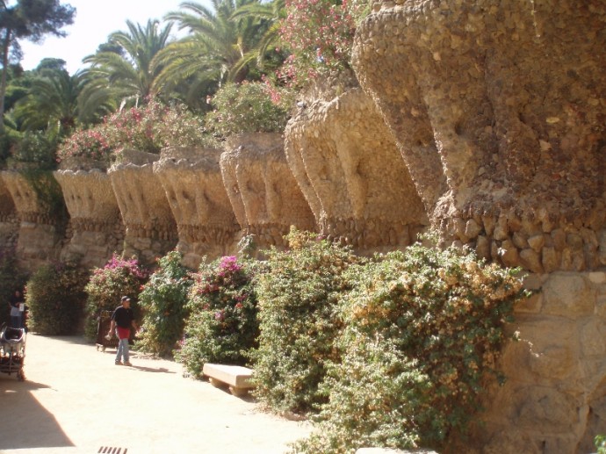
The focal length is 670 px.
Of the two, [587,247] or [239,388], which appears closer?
[587,247]

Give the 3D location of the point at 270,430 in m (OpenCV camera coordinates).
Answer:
(-0.32, 2.00, 6.54)

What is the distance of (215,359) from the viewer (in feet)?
30.7

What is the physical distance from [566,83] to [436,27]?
1059mm

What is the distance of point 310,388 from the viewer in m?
6.88

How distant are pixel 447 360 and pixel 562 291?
3.14 ft

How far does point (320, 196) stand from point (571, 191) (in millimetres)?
4144

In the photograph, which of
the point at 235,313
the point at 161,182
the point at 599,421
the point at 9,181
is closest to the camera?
the point at 599,421

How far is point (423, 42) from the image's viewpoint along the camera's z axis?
5.29m

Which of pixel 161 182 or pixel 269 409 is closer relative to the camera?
pixel 269 409

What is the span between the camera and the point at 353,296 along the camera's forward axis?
18.8 feet

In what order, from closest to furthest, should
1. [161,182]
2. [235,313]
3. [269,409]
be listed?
1. [269,409]
2. [235,313]
3. [161,182]

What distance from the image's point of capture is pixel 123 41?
70.6 ft

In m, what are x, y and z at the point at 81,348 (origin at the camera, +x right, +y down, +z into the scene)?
(-4.76, 2.60, 14.31)

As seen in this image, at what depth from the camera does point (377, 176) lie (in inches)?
310

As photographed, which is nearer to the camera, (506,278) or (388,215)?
(506,278)

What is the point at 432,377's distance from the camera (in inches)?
189

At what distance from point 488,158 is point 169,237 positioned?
11.4 meters

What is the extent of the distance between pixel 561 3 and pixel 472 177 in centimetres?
140

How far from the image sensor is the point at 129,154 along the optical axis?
609 inches

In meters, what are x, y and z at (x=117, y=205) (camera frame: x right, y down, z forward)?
(-5.00, -0.59, 17.95)

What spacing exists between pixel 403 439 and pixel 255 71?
14424mm

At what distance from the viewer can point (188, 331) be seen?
1018 cm
